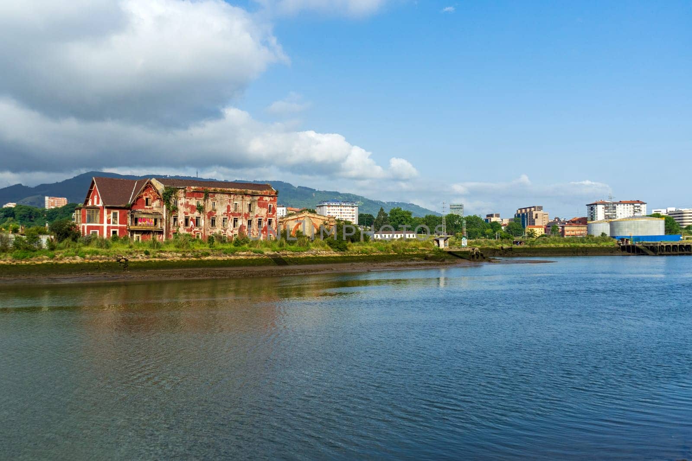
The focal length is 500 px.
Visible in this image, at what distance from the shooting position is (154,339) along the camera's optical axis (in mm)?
20812

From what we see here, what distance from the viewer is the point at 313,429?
1150 centimetres

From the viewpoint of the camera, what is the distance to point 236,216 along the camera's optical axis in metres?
63.3

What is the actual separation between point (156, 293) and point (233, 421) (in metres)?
26.2

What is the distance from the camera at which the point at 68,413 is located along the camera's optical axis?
41.5 feet

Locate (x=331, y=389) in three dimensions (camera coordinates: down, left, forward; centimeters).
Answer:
(454, 43, 1438)

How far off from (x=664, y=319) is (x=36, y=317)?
3150 cm

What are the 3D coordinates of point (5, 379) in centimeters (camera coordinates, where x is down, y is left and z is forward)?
(460, 1052, 1552)

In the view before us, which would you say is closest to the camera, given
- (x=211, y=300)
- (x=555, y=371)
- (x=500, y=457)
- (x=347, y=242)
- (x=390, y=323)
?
(x=500, y=457)

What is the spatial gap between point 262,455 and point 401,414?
12.3 feet

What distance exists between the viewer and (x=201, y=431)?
11453mm

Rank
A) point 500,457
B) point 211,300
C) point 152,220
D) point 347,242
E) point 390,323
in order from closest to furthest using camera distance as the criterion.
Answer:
point 500,457, point 390,323, point 211,300, point 152,220, point 347,242

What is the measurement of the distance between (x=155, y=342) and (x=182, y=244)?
3548 cm

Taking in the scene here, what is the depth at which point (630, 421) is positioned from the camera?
37.9ft

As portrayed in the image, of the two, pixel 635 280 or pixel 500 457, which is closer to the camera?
pixel 500 457

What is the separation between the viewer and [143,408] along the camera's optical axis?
511 inches

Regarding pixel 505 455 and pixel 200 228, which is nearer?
pixel 505 455

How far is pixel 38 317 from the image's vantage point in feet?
84.4

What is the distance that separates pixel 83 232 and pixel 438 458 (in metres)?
53.2

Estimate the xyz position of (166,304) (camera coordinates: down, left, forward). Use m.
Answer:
(4.51, 10.96, 30.64)

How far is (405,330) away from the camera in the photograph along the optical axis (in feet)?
74.3

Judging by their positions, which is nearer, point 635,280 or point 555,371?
point 555,371

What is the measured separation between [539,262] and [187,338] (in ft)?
223
